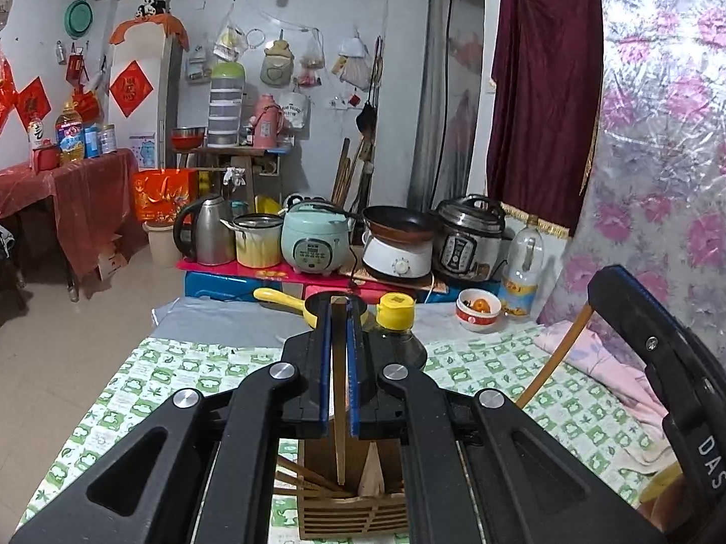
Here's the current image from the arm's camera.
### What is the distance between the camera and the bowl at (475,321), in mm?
roughly 674mm

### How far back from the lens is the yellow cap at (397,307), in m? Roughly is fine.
roughly 0.26m

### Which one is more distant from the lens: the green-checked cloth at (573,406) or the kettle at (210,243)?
the kettle

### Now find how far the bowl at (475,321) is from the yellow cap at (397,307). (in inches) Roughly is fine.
roughly 21in

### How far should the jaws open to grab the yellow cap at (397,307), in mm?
roughly 33mm

